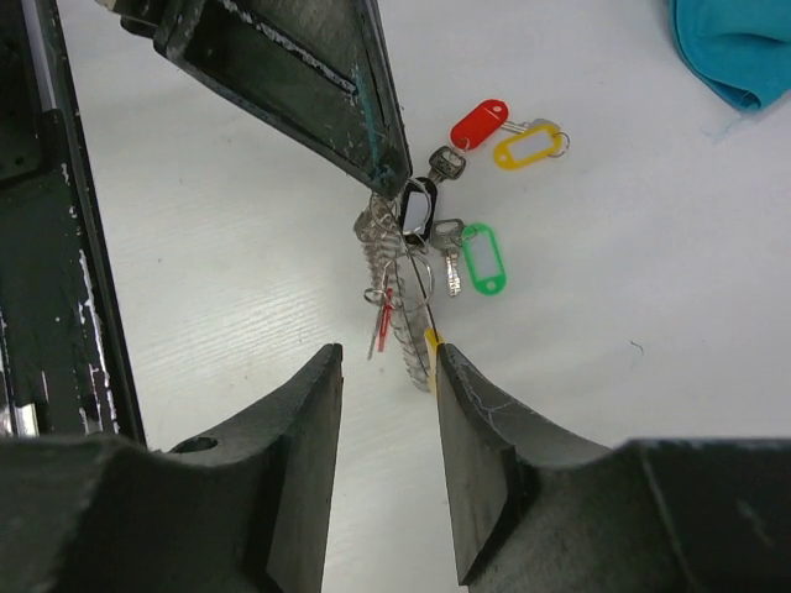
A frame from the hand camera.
Starting at the green-tagged key seen at 478,240 in the picture, would you move down or up to reach the red tag seen at 485,120?
(1) up
(2) down
Answer: (1)
Would reaching the silver key seen at 446,161 require the gripper fingertips to move farther than 100 mm in a straight line?
(1) Yes
(2) No
Answer: (1)
What's the sideways direction that gets the gripper clear of the red tag seen at 485,120?
(1) left
(2) right
Answer: (1)
Which way do you shift the gripper sideways to narrow the gap between it and the green-tagged key seen at 478,240?
(1) left
(2) right
Answer: (2)
Where the green-tagged key seen at 478,240 currently is, that's where the yellow tag seen at 534,145 should go; what's the move in the camera's left/right, up/down and forward/back directions?
(1) right 41 mm / up 68 mm / back 16 mm
(2) left 41 mm / up 68 mm / back 16 mm
(3) right 41 mm / down 68 mm / back 16 mm
(4) left 41 mm / down 68 mm / back 16 mm
Answer: (4)
